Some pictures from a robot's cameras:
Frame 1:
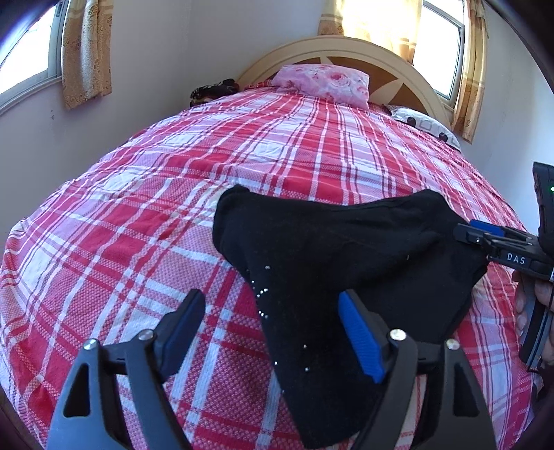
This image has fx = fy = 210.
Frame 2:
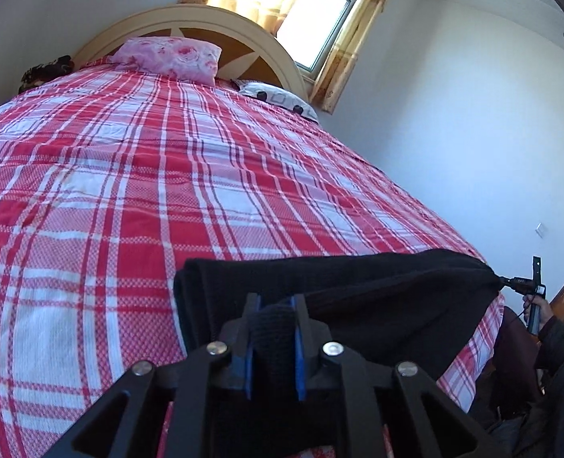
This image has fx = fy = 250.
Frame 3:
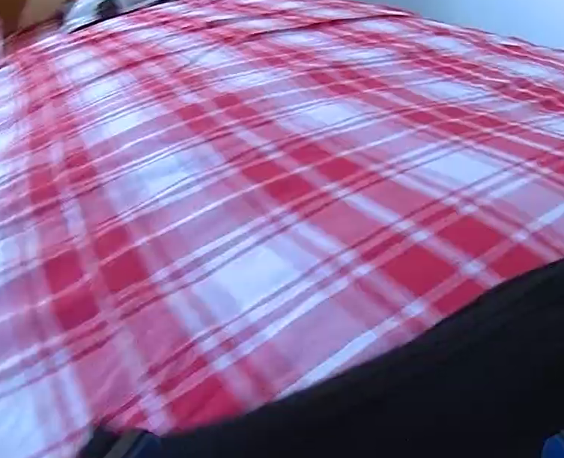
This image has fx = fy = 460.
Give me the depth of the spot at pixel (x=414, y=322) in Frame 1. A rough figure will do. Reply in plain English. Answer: The distance from the camera to the spot at pixel (x=414, y=322) in Frame 1 is 11 cm.
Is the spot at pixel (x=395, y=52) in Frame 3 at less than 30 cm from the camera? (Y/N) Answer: N
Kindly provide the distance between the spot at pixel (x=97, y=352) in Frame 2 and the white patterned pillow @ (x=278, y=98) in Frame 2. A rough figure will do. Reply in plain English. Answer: The spot at pixel (x=97, y=352) in Frame 2 and the white patterned pillow @ (x=278, y=98) in Frame 2 sit about 160 cm from each other.
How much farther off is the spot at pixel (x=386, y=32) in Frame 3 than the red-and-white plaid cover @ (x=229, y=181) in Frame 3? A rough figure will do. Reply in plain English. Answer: The additional distance from the camera to the spot at pixel (x=386, y=32) in Frame 3, beyond the red-and-white plaid cover @ (x=229, y=181) in Frame 3, is 40 cm.
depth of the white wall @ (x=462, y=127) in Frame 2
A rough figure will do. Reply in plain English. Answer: The white wall @ (x=462, y=127) in Frame 2 lies at roughly 147 cm from the camera.
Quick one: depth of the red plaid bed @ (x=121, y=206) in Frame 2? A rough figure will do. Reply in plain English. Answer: The distance between the lens and the red plaid bed @ (x=121, y=206) in Frame 2 is 17 cm.
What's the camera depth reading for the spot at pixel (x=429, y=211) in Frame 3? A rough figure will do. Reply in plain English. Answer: The z-distance from the camera to the spot at pixel (x=429, y=211) in Frame 3 is 27 cm.
